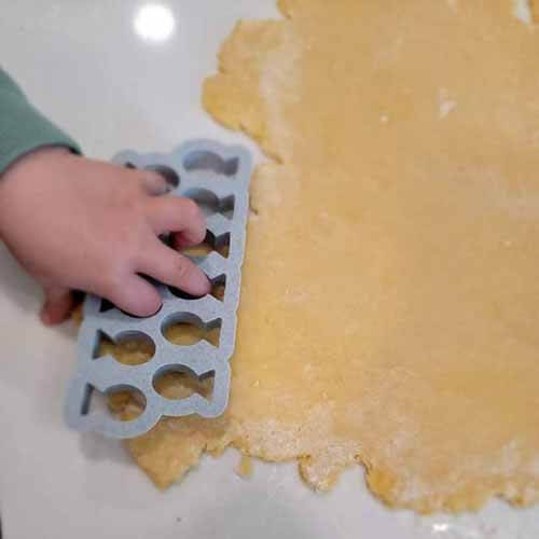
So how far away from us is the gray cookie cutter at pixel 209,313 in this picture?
0.523 metres.
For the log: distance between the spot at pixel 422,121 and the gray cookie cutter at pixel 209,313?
0.183 metres.
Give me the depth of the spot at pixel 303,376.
0.530 metres.
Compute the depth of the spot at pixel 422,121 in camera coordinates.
0.589 metres.
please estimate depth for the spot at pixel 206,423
0.525 metres.
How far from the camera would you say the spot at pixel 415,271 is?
0.550 metres.
